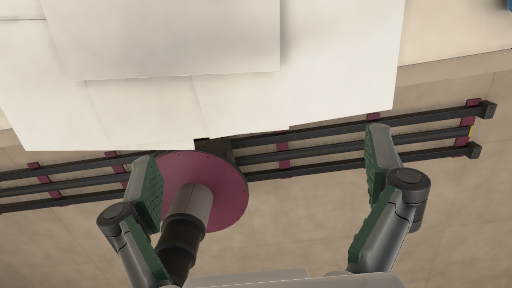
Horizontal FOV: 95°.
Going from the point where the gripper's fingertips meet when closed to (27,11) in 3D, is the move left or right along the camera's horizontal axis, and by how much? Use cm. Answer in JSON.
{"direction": "left", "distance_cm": 25.4}

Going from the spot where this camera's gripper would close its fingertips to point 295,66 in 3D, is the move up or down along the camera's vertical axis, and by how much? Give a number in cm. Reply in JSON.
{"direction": "up", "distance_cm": 10.1}

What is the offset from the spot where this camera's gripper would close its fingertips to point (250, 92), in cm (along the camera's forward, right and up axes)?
(13.7, -0.8, 7.2)

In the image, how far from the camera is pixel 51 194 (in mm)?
1359

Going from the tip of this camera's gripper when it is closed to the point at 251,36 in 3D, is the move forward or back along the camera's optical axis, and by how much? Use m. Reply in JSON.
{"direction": "forward", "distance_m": 0.097}

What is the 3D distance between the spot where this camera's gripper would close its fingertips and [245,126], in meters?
0.16

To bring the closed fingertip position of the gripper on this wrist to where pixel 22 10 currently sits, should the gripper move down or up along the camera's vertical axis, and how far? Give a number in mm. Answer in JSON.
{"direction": "up", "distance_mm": 155}

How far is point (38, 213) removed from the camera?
145.1 cm

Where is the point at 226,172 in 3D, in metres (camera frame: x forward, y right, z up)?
(0.969, -0.122, -0.118)

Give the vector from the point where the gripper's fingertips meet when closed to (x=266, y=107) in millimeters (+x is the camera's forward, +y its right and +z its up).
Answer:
(147, 12, 55)

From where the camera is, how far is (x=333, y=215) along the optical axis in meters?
1.44

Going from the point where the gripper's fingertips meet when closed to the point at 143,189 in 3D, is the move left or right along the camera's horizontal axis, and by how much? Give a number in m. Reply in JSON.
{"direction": "left", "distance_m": 0.061}

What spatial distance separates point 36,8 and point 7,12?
0.113 feet

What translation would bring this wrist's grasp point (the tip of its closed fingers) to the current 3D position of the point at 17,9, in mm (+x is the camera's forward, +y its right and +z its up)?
(100, -264, 156)

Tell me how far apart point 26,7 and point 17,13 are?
0.046ft

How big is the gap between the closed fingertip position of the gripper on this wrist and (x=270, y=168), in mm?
1125

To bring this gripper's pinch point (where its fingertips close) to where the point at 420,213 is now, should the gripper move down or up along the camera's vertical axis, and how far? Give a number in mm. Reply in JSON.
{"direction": "down", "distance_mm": 22}

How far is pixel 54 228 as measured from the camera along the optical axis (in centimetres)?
151.5

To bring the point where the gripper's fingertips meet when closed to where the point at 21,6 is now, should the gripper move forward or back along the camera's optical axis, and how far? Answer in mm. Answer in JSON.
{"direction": "forward", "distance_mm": 98}
